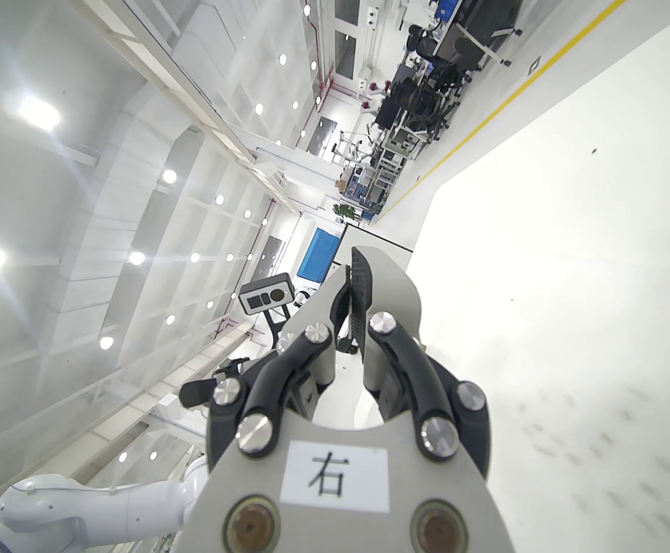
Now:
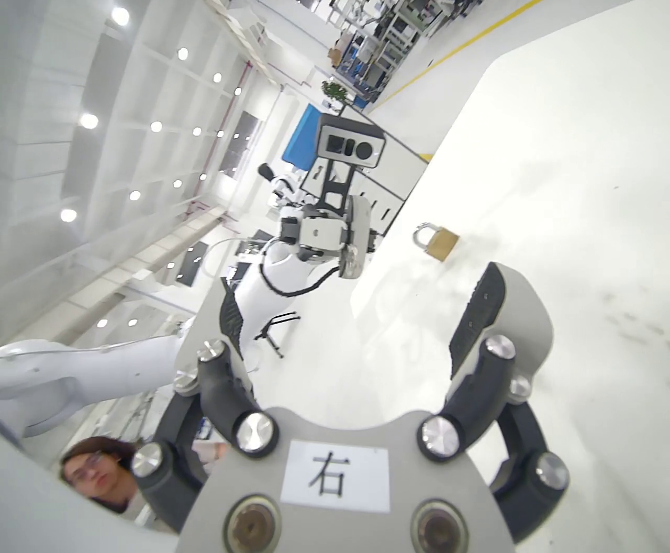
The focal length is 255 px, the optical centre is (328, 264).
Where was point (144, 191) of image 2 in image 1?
[179, 314]
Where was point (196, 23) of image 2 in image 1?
[229, 178]
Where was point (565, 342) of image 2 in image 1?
[499, 460]
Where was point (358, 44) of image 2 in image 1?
[358, 173]
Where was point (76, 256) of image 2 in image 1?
[107, 383]
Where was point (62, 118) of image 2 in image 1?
[113, 257]
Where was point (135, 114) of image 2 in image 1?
[178, 249]
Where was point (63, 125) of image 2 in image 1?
[113, 263]
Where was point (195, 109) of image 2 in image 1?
[228, 240]
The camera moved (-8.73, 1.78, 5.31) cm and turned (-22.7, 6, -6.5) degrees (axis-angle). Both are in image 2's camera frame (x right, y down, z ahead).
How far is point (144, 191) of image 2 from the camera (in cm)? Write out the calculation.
Same point in image 1: (179, 314)
Lens distortion: small
With the camera's turn undone = (179, 314) rotated by (22.7, -6, 6.5) degrees = (139, 191)
Parallax in x = 139 - 144 = -5 px, too small to triangulate
Estimated depth ≈ 414.2 cm
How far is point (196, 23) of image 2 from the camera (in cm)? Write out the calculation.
Same point in image 1: (229, 178)
Lens distortion: too large to triangulate
Estimated depth ≈ 342.9 cm
